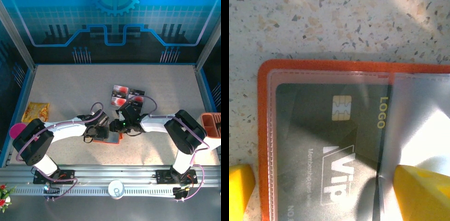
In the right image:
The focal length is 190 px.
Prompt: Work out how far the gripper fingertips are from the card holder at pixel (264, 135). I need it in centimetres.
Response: The card holder at pixel (264, 135) is 3.4 centimetres away.

